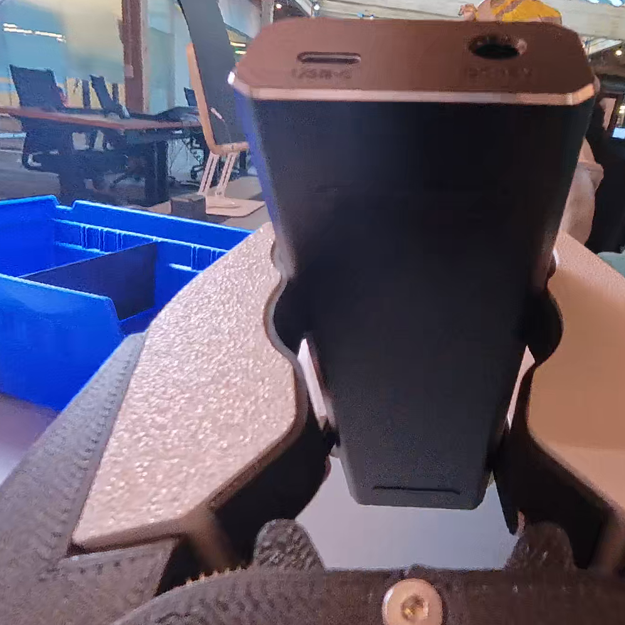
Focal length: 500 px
Which is at a greater distance from the camera, pixel 491,535 or pixel 613,505?

pixel 491,535

Quick one: depth of pixel 436,184, in inches?

2.9 inches

If I'm looking through this camera, how far away is pixel 570,288, in inches?

3.7 inches

Give me the range from the camera to pixel 210,497. (in inches)

2.8 inches

Looking at this photo, what's the depth of pixel 149,266, in inches?

22.7 inches

